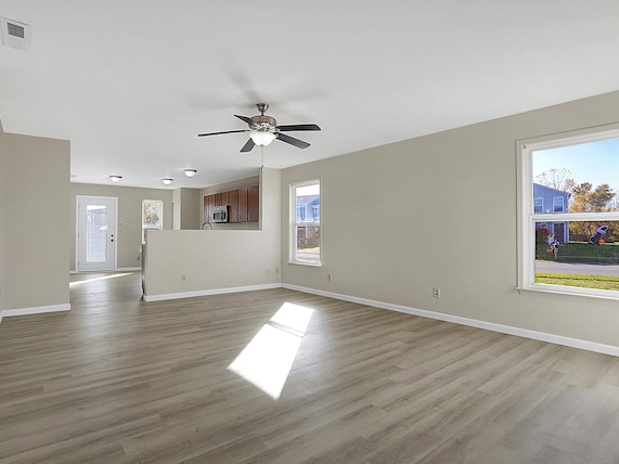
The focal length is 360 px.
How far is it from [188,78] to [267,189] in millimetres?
4288

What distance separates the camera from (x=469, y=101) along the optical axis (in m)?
3.71

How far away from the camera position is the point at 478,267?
4.42 metres

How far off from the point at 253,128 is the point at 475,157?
272 cm

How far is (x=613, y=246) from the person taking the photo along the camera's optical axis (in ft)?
11.6

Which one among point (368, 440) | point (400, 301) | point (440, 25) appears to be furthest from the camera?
point (400, 301)

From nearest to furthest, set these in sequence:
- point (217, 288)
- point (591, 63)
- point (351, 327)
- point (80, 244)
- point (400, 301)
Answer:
point (591, 63), point (351, 327), point (400, 301), point (217, 288), point (80, 244)

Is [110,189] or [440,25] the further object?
[110,189]

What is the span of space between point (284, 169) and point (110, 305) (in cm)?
407

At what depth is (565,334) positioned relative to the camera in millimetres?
3747

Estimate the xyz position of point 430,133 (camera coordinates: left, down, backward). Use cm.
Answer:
(-164, -133, -488)

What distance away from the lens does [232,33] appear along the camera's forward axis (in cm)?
243

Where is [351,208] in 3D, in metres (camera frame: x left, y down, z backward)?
(-0.71, -0.39, -6.05)

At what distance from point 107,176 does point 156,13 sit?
7.23 meters

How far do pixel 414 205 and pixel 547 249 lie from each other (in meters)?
1.70

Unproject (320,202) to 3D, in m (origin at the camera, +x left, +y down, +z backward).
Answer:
(-0.20, -0.56, -6.67)

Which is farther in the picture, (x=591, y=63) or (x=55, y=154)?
(x=55, y=154)

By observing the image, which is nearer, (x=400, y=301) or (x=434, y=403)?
(x=434, y=403)

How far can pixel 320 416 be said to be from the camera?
89.1 inches

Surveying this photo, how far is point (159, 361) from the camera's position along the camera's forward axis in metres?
3.20

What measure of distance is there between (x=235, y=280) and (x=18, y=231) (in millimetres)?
3481

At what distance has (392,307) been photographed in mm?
5379

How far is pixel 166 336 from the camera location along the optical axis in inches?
156
